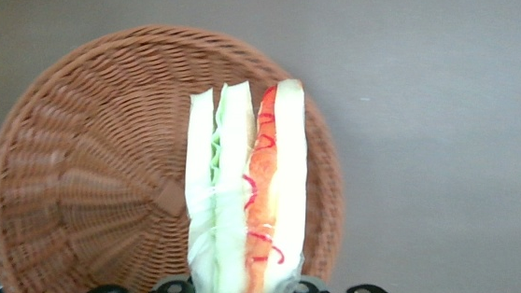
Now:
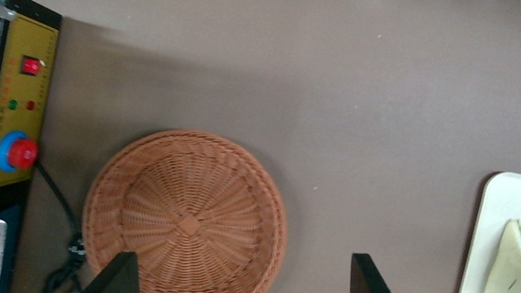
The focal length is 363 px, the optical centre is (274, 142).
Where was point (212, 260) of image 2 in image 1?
hidden
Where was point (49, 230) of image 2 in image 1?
out of view
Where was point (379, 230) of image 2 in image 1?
[483, 147]
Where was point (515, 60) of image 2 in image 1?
out of view
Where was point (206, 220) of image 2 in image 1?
hidden
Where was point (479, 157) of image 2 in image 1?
out of view
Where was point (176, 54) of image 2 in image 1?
out of view
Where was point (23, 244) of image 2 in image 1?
out of view
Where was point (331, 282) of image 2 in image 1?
[426, 249]
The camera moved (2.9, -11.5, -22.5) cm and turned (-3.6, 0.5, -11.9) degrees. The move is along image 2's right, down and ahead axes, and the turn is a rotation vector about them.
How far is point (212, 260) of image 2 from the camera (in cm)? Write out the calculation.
In image 1: hidden, so can't triangulate
Estimated depth ≈ 56.4 cm
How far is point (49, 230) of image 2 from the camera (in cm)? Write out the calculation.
In image 1: out of view, so can't triangulate
Estimated depth ≈ 57.5 cm
